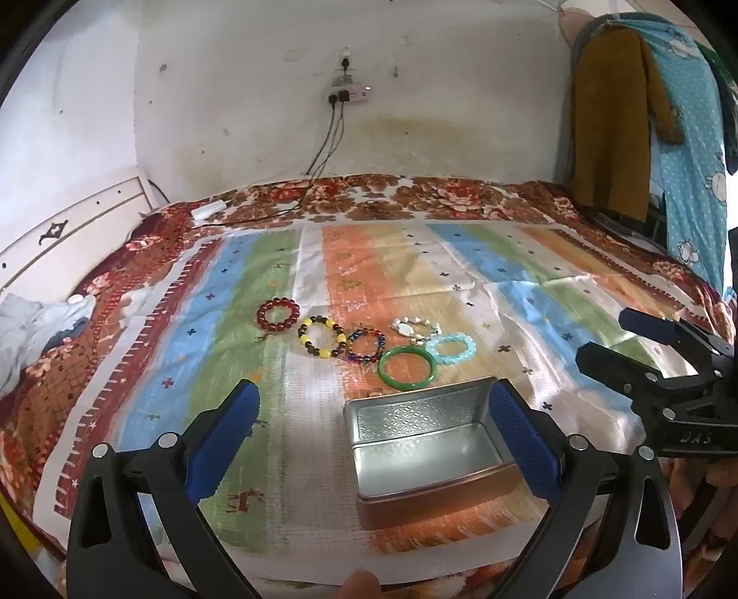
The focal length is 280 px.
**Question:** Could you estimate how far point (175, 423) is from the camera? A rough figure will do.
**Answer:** 241 millimetres

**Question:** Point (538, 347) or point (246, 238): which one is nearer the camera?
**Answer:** Point (538, 347)

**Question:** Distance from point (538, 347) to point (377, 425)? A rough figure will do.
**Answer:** 275 millimetres

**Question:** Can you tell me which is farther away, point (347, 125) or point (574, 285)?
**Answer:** Point (347, 125)

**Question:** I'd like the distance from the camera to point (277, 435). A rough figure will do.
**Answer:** 248 millimetres

